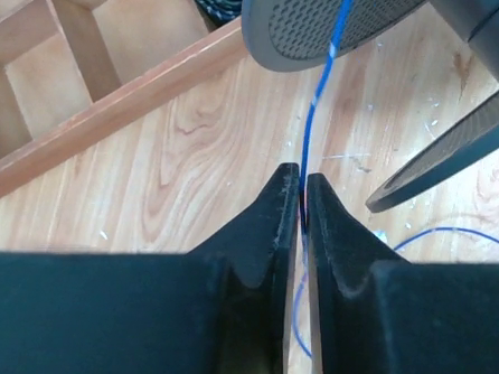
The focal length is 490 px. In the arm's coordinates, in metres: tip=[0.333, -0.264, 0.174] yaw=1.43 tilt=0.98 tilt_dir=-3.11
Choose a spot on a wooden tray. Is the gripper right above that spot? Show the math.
Wooden tray: pixel (3, 63)
Spot straight below the gripper: (369, 171)
Error right in the picture ≈ -0.270 m
Error up in the picture ≈ 0.075 m
Picture right, in the arm's axes = (cos(yaw), sin(yaw)) = (cos(1.43), sin(1.43)) = (0.140, 0.990)
Picture up, in the arm's axes = (-sin(yaw), cos(yaw)) = (-0.990, 0.140)
Move = error right × picture right + error up × picture up = -0.270 × (0.140, 0.990) + 0.075 × (-0.990, 0.140) = (-0.112, -0.257) m
Goal = tip + move = (0.333, -0.264) + (-0.112, -0.257) = (0.221, -0.521) m
Length of the move = √((-0.112)² + (-0.257)²) = 0.280 m
Lined up (within 0.02 m)? 0.280 ≥ 0.02, so no
